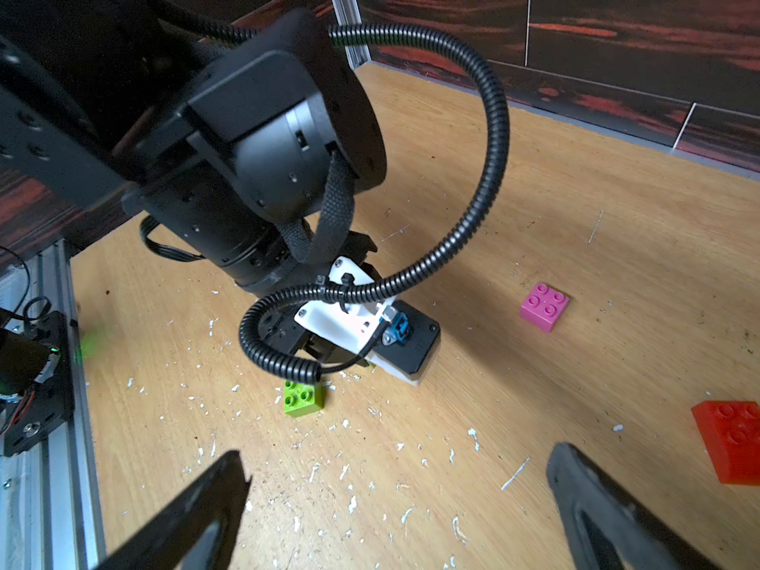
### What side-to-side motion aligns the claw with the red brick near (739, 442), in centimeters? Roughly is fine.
right 23 centimeters

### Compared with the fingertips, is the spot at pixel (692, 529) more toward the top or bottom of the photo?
bottom

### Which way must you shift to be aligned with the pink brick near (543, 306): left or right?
right

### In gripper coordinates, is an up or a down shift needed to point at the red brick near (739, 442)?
down

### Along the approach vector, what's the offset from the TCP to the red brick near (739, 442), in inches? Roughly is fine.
3 inches

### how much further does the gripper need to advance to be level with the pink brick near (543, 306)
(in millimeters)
196 millimeters

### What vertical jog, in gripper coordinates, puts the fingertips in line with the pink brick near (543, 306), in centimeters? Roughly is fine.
down 6 centimeters

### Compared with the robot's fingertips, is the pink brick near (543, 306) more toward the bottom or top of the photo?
top

